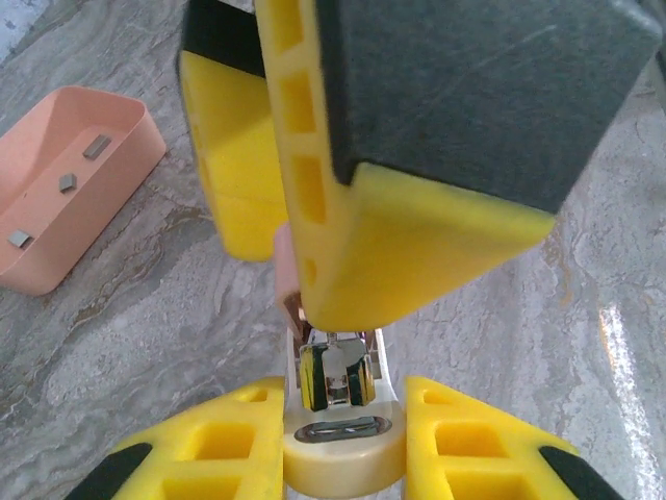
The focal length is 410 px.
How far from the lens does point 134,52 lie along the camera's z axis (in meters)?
0.474

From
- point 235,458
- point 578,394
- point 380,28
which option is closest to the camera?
point 380,28

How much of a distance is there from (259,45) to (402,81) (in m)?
0.097

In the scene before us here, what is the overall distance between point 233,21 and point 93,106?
0.344 metres

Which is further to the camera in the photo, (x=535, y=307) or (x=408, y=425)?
(x=535, y=307)

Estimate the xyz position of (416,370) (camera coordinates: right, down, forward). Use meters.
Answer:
(0.045, 0.068, 0.232)

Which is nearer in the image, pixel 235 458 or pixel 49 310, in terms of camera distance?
pixel 235 458

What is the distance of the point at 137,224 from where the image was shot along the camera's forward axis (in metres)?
0.333

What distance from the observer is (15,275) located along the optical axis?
0.930ft

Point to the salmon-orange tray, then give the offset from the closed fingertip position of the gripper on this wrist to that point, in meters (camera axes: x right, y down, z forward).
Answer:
[99,224], offset (-0.195, -0.056, 0.236)

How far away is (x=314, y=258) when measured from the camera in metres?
0.062

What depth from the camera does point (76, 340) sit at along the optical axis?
0.289 m

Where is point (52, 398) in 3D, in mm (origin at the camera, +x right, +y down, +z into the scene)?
(-190, 98, 269)

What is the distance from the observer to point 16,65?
51.7cm

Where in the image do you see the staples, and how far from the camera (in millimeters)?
(96, 147), 385 millimeters

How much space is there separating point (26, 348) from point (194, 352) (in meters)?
0.136

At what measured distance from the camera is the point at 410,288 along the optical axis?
6.2 cm

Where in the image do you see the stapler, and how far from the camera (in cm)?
[335, 417], 7.3 cm

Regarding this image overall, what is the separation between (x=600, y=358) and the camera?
0.707 feet

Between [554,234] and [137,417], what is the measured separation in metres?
0.283

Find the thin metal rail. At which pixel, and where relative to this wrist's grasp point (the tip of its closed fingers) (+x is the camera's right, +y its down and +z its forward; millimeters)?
(333, 375), offset (-2, -11, -13)
